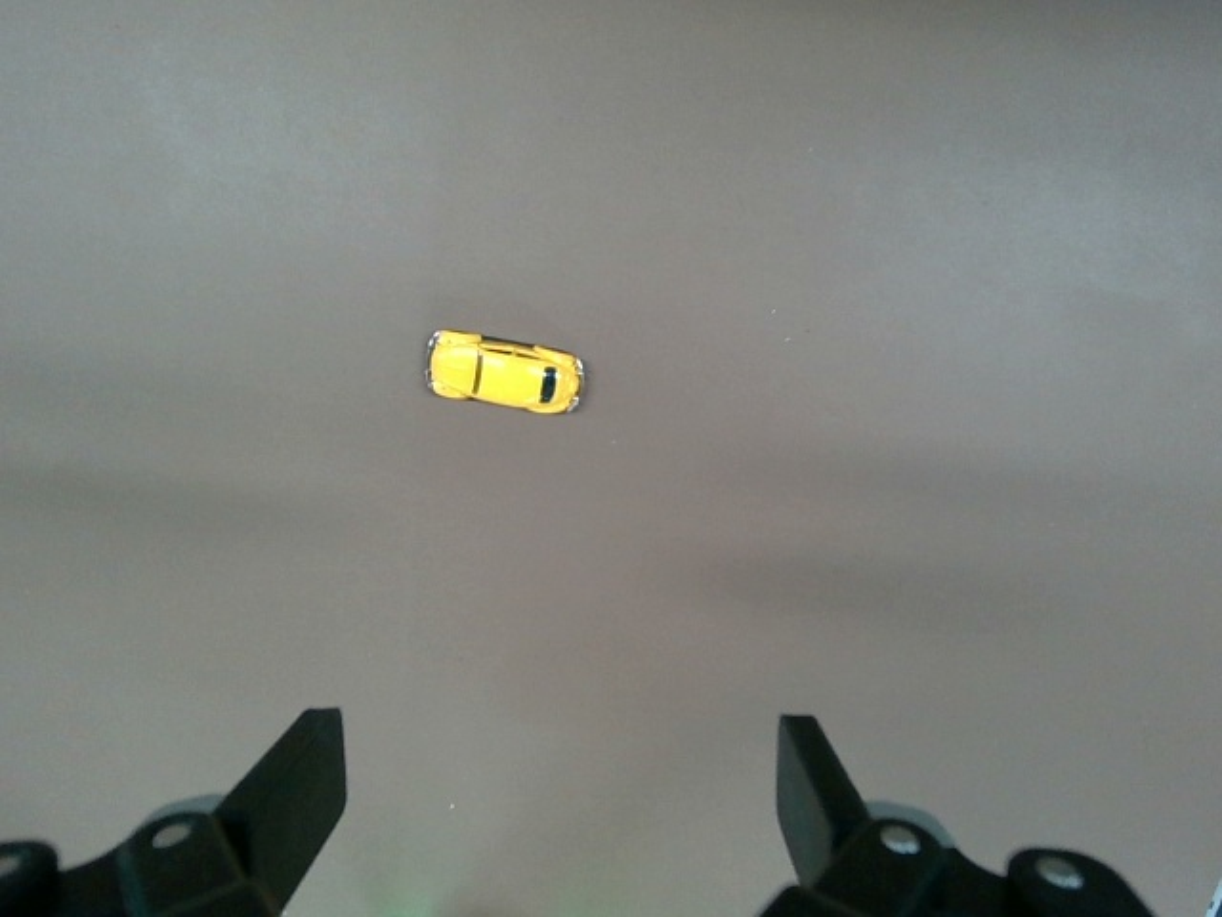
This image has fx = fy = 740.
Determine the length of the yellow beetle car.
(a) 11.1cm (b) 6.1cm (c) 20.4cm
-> a
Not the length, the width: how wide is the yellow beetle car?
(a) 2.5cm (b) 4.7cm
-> b
